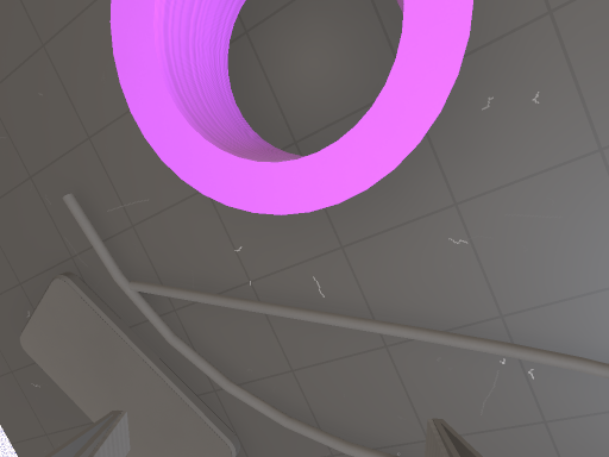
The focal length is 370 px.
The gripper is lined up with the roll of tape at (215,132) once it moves 2 cm left and 9 cm up.
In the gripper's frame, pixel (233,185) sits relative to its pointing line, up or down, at 7 cm up.
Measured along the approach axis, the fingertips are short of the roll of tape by 3 cm.
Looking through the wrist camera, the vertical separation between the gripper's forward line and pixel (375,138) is 9 cm up.
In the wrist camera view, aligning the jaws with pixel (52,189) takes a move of 13 cm left and 7 cm up.
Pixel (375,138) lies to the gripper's right.
